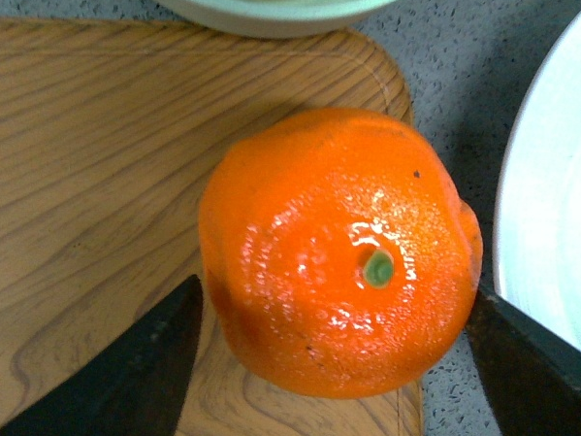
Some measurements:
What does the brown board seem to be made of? Wood, or a wood-look material
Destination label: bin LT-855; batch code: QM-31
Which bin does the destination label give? The destination label gives bin LT-855.
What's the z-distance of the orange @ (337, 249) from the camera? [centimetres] 7.9
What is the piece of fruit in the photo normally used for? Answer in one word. Eating
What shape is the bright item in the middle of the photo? It is roundish, like a slightly lumpy ball.
